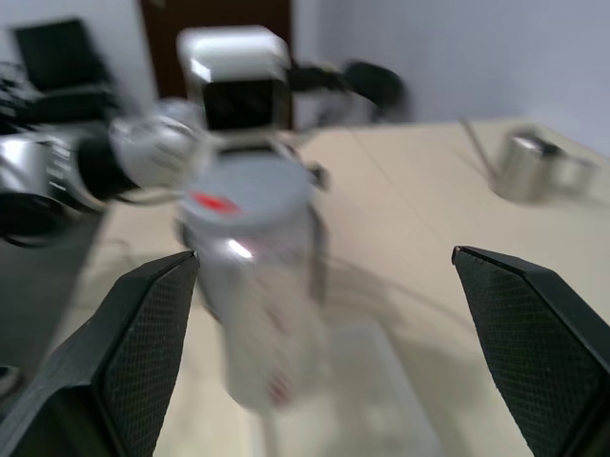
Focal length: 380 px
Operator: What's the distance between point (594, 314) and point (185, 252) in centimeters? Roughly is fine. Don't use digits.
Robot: nine centimetres
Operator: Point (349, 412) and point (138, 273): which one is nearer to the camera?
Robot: point (138, 273)
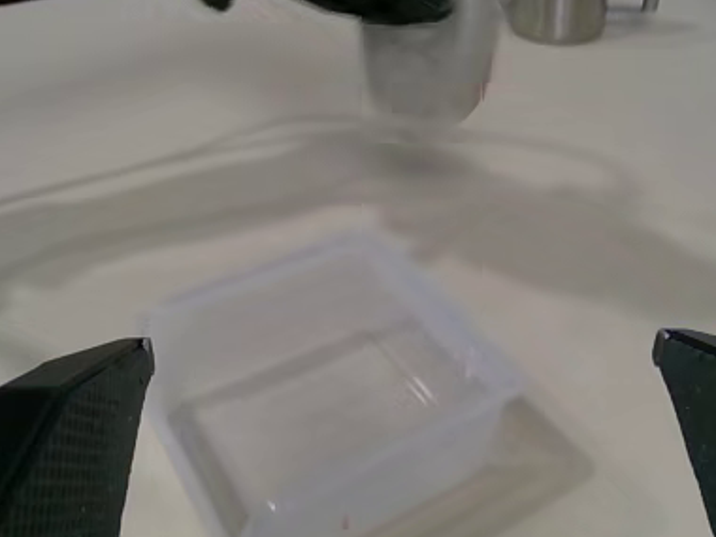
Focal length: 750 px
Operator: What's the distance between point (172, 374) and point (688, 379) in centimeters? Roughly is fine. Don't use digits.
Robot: twenty-four centimetres
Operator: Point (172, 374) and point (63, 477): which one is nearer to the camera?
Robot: point (63, 477)
